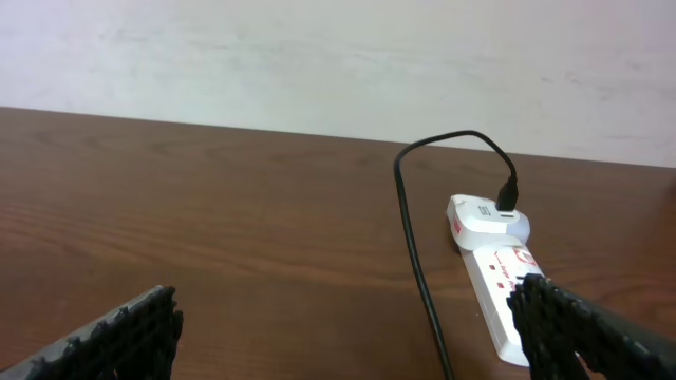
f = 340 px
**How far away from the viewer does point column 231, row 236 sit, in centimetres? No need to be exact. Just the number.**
37

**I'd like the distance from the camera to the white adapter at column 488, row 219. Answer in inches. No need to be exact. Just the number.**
13

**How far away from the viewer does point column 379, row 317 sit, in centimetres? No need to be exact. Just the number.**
29

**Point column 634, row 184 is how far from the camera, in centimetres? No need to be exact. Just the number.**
53

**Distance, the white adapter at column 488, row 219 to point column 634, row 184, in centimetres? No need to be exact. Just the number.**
37

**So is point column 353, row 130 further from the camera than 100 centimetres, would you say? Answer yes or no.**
no

